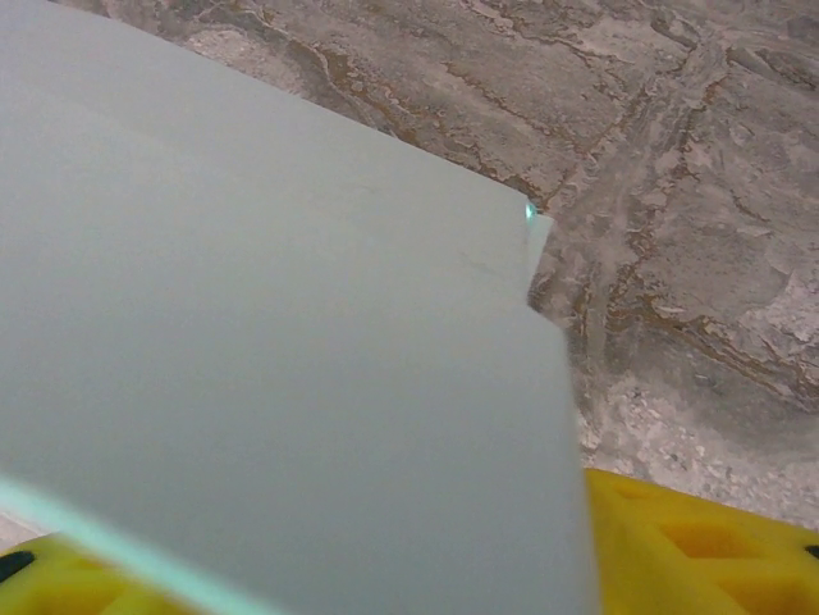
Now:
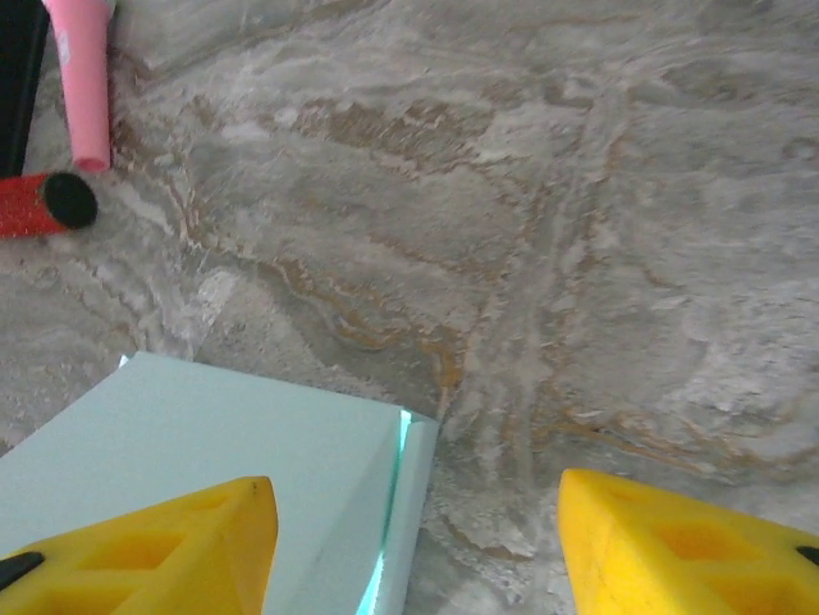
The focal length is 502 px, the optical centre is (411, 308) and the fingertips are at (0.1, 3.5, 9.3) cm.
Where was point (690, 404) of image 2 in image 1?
[770, 326]
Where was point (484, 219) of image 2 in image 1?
[580, 98]
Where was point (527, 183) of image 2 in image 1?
[628, 85]
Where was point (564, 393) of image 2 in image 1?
[648, 283]
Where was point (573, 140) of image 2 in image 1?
[675, 67]
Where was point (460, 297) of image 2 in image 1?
[543, 158]
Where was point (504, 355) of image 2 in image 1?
[587, 228]
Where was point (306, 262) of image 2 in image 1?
[358, 62]
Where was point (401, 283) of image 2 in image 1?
[476, 122]
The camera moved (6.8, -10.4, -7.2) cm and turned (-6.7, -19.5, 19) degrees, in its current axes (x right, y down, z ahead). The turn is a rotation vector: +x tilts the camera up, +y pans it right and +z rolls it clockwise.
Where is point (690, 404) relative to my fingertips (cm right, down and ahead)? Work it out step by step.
Same point in image 1: (770, 326)
Lens distortion: small
Corrected for the turn = (770, 326) rotated by (6.7, 19.5, -19) degrees = (1105, 55)
Disparity in x = 1105 - 690 = 415 px
Pixels from centre = 1105 - 411 = 694 px
Depth = (focal length · move right - pixels from centre · move ahead) / disparity = (502 · 6.8 - 694 · (-7.2)) / 415 = (3413.6 - (-4996.8)) / 415 = 8410.4 / 415 = 20.3 cm
Right of the camera = (x - centre x) · depth / focal length = (690 - 411) · 20.3 / 502 = 11.3 cm
Down from the camera = (y - centre y) · depth / focal length = (404 - 308) · 20.3 / 502 = 3.9 cm
Offset = (right, down, depth) - fingertips = (11.3, 3.9, 20.3) - (0.1, 3.5, 9.3) = (11.2, 0.4, 11.0) cm
Between the fingers? no
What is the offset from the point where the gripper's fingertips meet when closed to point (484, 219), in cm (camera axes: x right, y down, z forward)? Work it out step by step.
Same point in image 1: (580, 98)
Lens distortion: small
Corrected for the turn = (580, 98) rotated by (6.7, 19.5, -19) degrees = (705, -109)
Disparity in y = -109 - 219 = -328 px
Pixels from centre = -109 - 308 = -417 px
Depth = (focal length · move down - pixels from centre · move ahead) / disparity = (502 · (-10.4) - (-417) · (-7.2)) / (-328) = (-5220.8 - 3002.4) / (-328) = -8223.2 / (-328) = 25.1 cm
Right of the camera = (x - centre x) · depth / focal length = (484 - 411) · 25.1 / 502 = 3.7 cm
Down from the camera = (y - centre y) · depth / focal length = (219 - 308) · 25.1 / 502 = -4.5 cm
Offset = (right, down, depth) - fingertips = (3.7, -4.5, 25.1) - (0.1, 3.5, 9.3) = (3.6, -8.0, 15.8) cm
Between the fingers? no
